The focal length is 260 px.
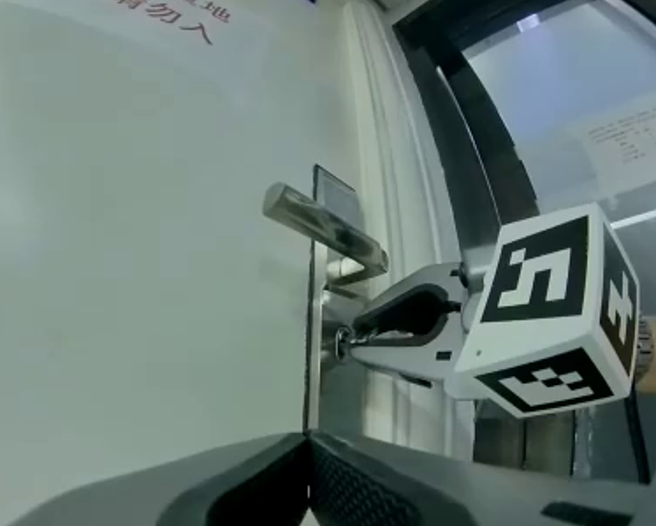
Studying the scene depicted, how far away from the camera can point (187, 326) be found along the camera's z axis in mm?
150

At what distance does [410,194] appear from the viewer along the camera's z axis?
1.266ft

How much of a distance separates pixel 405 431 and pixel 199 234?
0.876 ft

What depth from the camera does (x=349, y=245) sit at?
211mm

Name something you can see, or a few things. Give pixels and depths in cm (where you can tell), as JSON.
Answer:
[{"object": "red characters", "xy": [148, 2]}, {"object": "door handle", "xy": [324, 222], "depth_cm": 18.9}]

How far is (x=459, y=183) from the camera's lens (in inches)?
24.59

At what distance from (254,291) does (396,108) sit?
0.460 meters

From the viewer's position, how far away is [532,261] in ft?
0.368

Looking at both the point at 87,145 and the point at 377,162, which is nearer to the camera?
the point at 87,145

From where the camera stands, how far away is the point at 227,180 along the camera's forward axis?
0.676 feet

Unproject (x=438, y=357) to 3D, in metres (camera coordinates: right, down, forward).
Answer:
(0.074, 0.061, 0.162)

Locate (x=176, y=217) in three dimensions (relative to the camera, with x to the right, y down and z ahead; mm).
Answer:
(-102, -34, 166)

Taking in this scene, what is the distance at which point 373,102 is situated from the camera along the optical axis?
447 millimetres

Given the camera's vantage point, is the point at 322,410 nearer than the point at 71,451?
No

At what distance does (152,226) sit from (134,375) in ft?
0.310

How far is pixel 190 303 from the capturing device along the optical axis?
0.156 m

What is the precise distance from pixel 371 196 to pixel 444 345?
0.235m

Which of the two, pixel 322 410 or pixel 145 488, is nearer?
pixel 145 488
